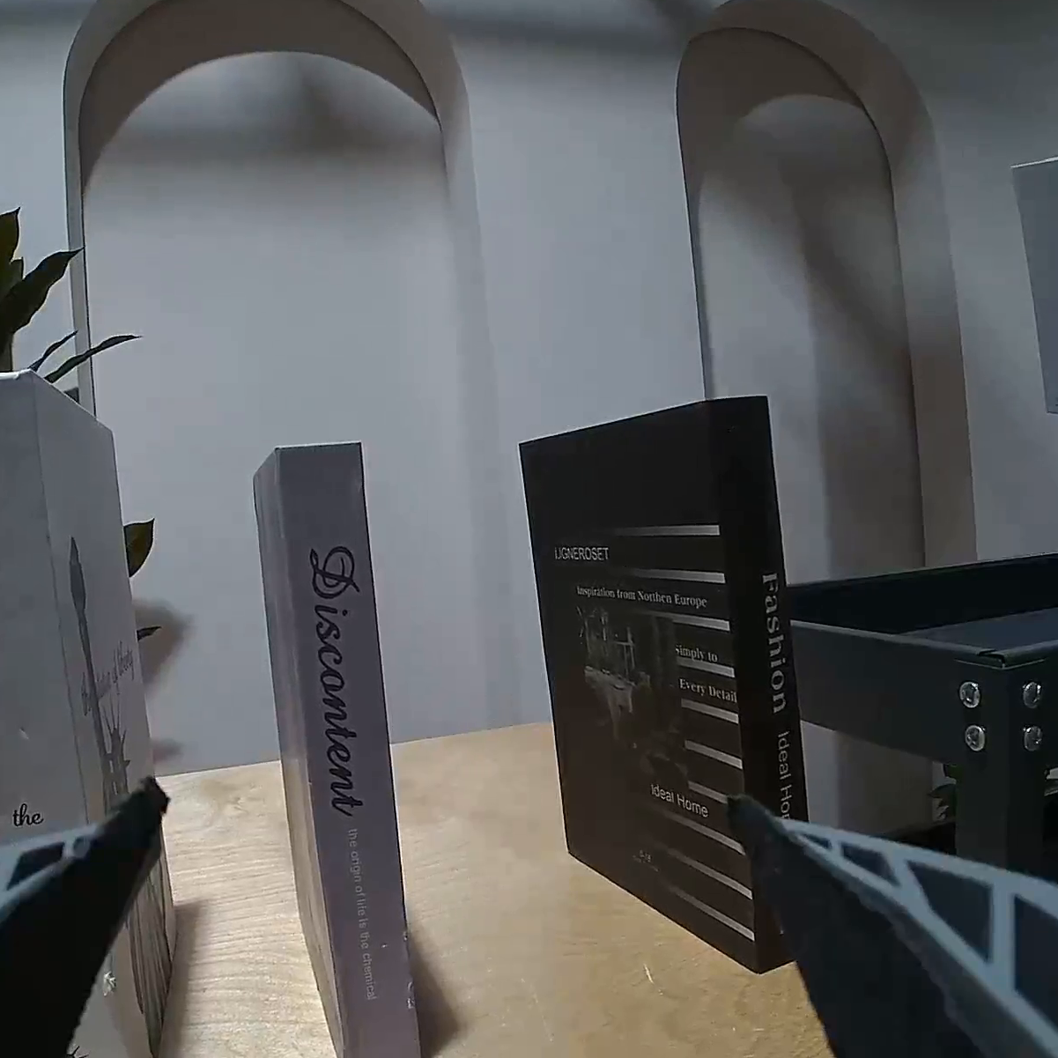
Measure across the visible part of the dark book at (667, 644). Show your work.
Real span ≈ 24.6 cm
Edge pixels: (642, 416), (699, 934)
Span in pixels = √((699 − 642)² + (934 − 416)²) = 521 px
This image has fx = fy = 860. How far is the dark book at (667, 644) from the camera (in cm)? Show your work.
Distance = focal length × real span / span in pixels = 860 × 24.6 / 521 = 40.6 cm
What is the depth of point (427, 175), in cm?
187.2
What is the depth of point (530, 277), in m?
1.76
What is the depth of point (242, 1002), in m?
0.38
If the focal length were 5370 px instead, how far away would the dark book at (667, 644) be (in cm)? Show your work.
Distance = focal length × real span / span in pixels = 5370 × 24.6 / 521 = 253.6 cm
